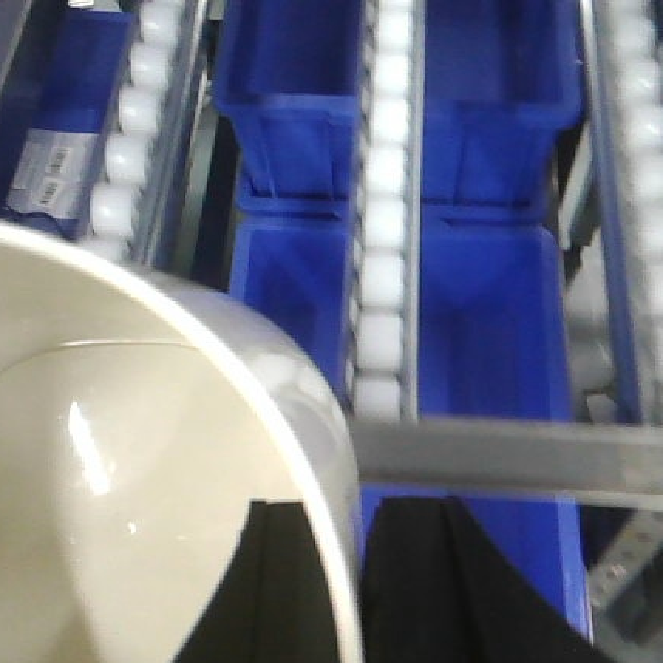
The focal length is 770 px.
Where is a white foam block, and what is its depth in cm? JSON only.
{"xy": [379, 328], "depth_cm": 38.2}
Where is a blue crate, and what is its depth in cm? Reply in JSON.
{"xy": [493, 354], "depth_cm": 89.2}
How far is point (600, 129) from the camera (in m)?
0.480
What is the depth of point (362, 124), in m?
0.461
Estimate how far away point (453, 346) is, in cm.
90.2
